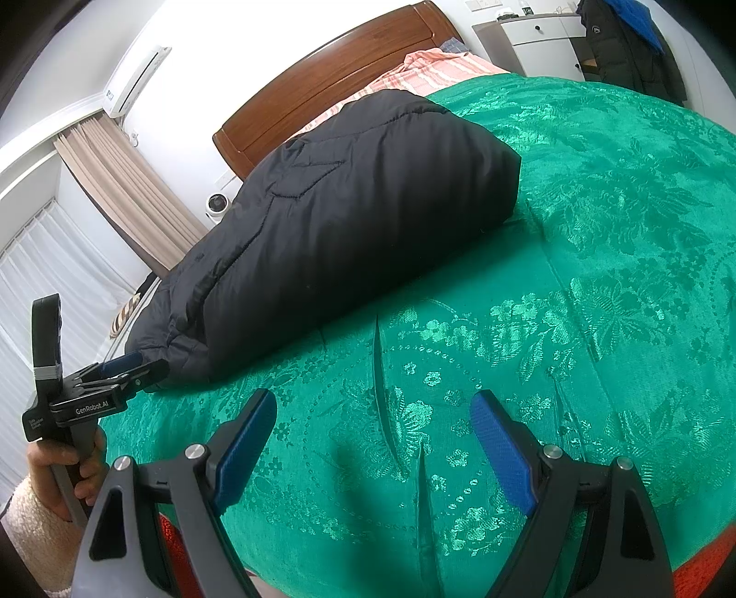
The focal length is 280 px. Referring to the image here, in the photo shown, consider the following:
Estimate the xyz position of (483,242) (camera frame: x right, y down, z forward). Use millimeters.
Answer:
(71, -47, 168)

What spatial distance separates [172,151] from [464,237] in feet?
8.743

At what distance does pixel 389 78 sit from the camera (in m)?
1.177

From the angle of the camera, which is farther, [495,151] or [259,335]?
[259,335]

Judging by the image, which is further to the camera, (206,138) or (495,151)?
(206,138)

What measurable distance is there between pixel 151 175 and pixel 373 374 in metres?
2.818

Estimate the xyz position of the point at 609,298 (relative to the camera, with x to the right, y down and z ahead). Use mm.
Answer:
(112, -8, 99)

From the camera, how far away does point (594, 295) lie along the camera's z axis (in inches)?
4.13

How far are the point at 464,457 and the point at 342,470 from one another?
0.059 meters

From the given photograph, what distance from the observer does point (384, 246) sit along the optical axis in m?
0.146

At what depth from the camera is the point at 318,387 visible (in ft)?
0.540

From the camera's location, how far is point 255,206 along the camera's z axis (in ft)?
0.590

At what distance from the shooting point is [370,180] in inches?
5.27

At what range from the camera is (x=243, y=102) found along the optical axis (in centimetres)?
141.7

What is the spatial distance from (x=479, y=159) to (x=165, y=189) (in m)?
2.781

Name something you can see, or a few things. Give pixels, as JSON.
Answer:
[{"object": "white dresser", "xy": [538, 36]}]

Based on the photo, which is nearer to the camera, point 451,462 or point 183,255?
point 451,462

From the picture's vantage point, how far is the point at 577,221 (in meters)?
0.134
